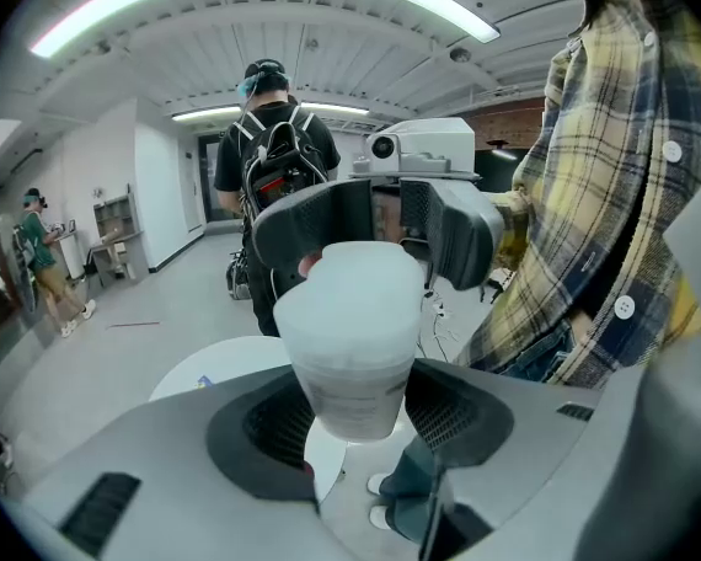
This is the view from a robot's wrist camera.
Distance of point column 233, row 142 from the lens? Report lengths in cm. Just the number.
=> 54.0
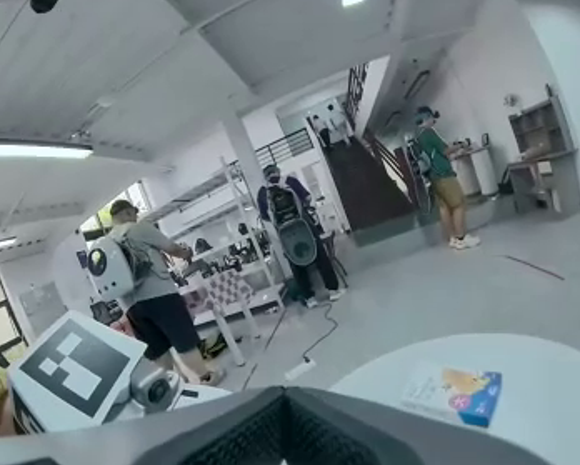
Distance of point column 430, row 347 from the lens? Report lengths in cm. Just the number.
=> 40.9
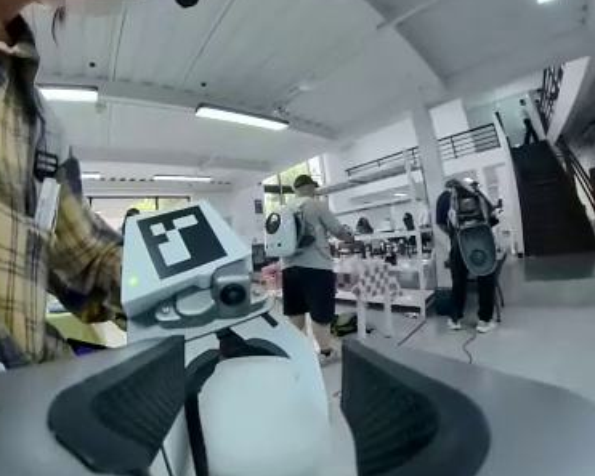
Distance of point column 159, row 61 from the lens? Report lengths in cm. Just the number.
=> 166.0
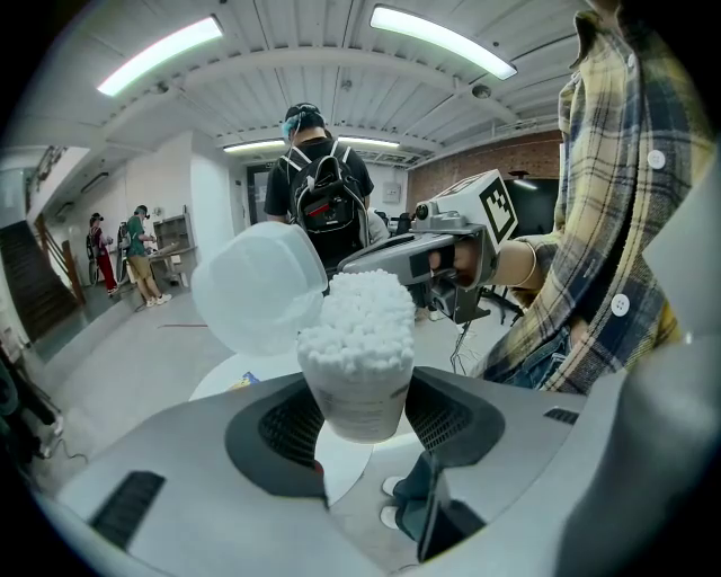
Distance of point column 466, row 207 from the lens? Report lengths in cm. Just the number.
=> 13.7
